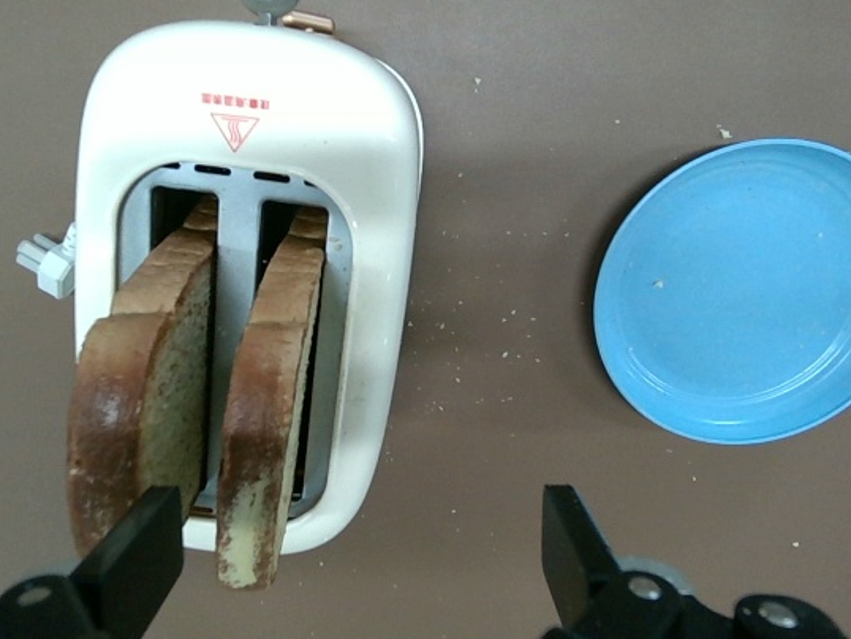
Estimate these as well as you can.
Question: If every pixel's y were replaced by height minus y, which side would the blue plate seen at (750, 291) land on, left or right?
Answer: right

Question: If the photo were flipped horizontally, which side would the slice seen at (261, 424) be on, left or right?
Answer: right

